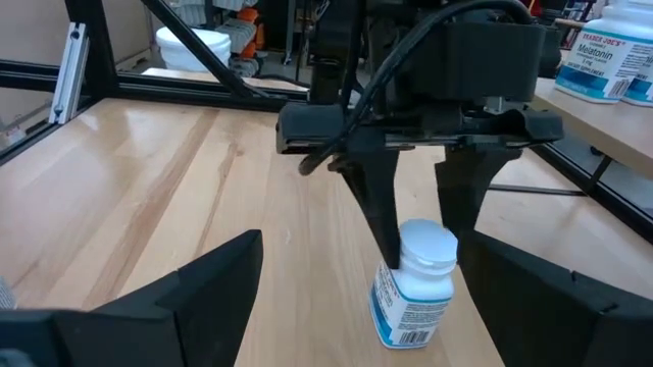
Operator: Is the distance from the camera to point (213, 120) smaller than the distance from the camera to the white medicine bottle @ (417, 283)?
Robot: no
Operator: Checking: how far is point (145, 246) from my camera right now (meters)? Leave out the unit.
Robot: 0.28
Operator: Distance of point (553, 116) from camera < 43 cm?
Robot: yes
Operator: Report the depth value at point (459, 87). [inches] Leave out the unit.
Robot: 6
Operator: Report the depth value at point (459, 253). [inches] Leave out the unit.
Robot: 4
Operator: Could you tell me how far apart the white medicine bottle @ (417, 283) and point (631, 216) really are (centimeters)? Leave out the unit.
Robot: 37
